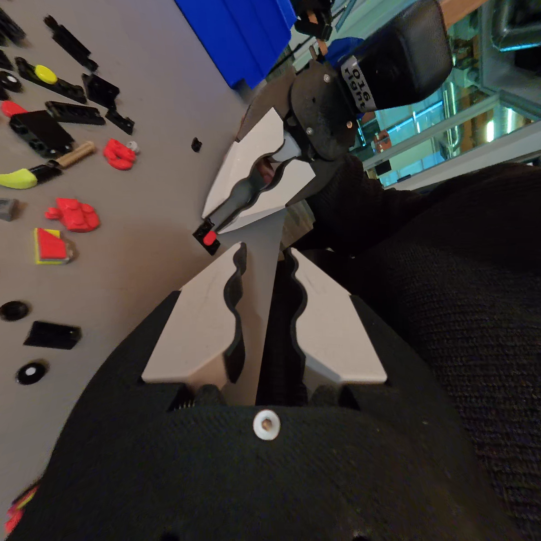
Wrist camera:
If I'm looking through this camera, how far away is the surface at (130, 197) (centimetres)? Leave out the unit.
14.9
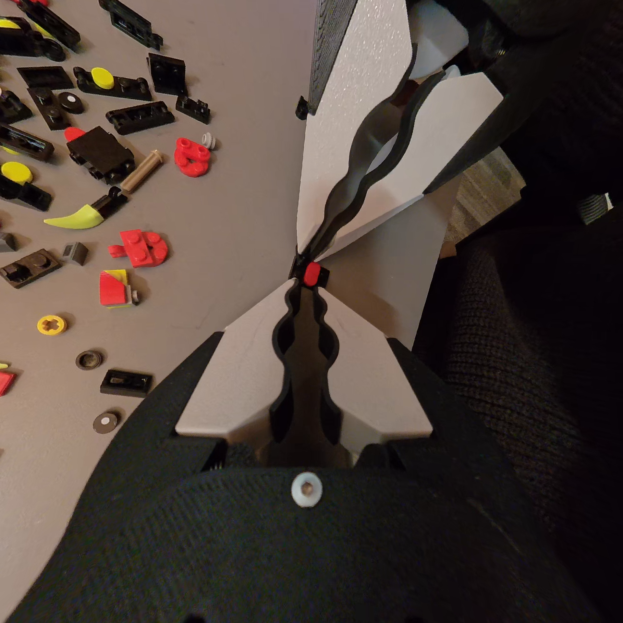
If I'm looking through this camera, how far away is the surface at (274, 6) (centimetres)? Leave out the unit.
18.2
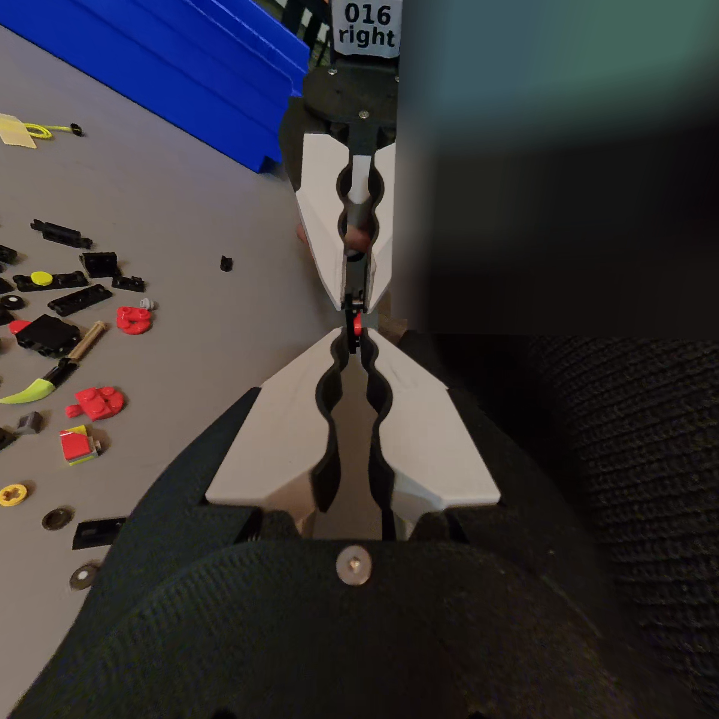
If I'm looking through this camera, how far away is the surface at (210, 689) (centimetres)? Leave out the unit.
3.8
